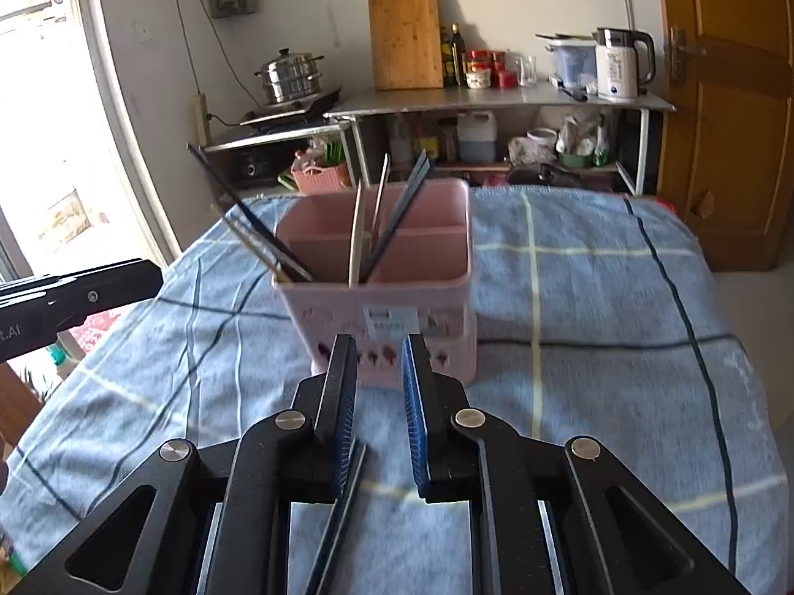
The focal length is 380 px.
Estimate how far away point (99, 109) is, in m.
1.11
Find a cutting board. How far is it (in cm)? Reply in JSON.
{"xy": [407, 60], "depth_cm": 144.7}
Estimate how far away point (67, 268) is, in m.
2.51
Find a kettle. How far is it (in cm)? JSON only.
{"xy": [618, 76], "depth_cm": 89.1}
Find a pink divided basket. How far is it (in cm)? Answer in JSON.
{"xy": [417, 290], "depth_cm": 24.8}
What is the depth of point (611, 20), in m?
1.10
